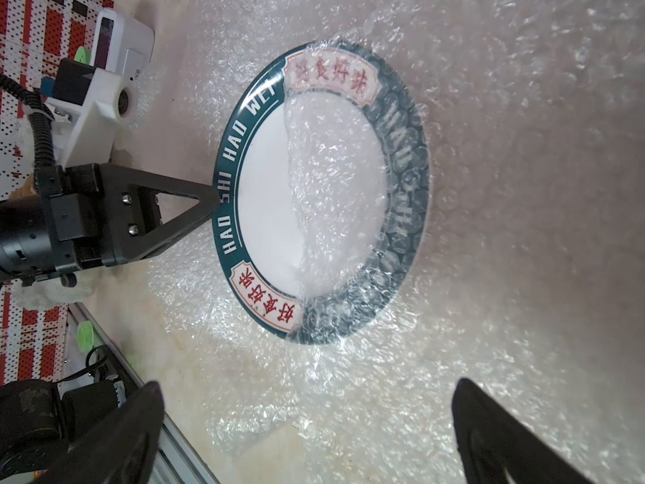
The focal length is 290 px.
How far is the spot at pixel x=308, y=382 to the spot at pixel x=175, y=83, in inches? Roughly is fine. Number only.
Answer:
14
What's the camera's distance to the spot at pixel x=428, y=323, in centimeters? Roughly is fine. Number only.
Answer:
17
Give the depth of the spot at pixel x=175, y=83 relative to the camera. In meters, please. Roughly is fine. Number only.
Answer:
0.34
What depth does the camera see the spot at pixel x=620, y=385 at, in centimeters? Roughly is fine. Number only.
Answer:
13
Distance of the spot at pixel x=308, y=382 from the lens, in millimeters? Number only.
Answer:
214
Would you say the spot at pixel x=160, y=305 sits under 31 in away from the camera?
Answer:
Yep
